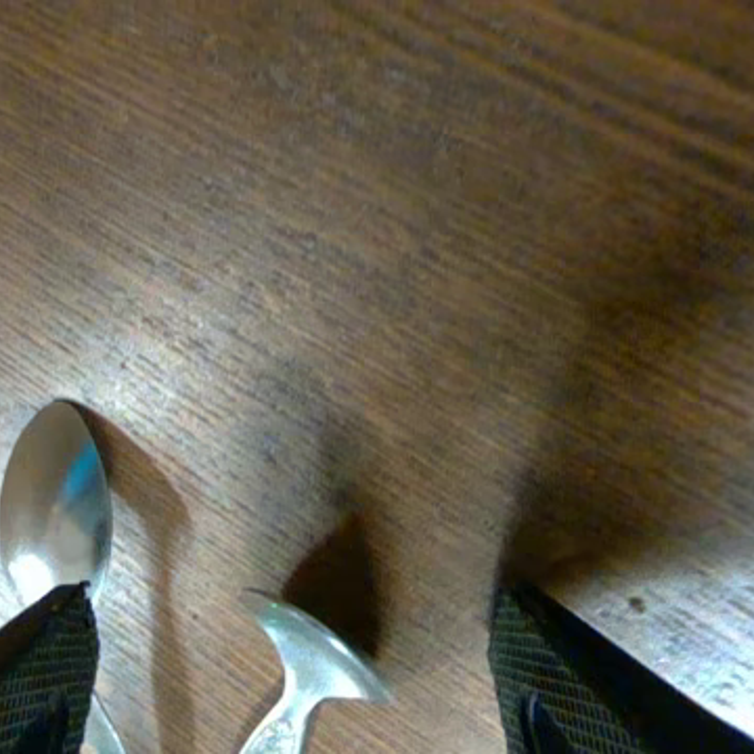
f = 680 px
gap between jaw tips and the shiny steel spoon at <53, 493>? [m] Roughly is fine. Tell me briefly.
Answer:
Estimated at 0.05 meters.
